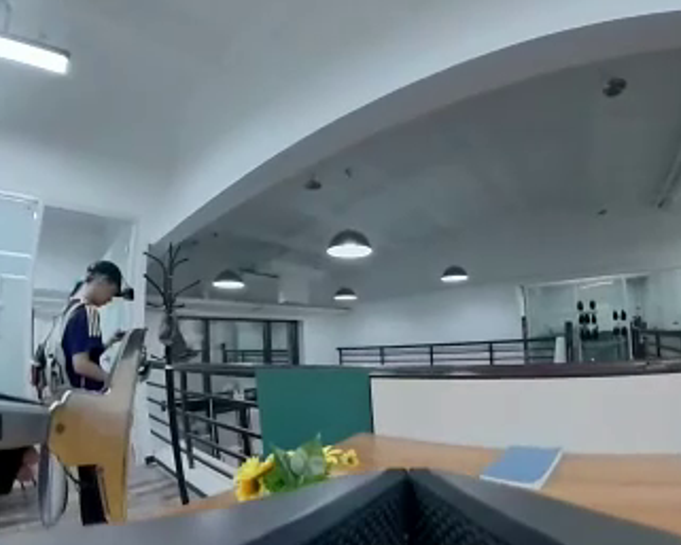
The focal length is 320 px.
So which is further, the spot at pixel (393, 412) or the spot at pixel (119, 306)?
The spot at pixel (119, 306), I'd say.
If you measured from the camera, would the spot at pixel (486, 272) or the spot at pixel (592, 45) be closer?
Looks like the spot at pixel (592, 45).
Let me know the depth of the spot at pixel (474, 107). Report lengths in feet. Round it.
About 9 feet from the camera.
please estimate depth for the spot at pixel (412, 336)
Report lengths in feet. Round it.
The spot at pixel (412, 336) sits about 16 feet away.
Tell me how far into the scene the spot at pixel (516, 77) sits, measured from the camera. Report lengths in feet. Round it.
It's 4 feet away.
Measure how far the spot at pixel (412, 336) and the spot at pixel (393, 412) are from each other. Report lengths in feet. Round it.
Straight line: 14 feet.
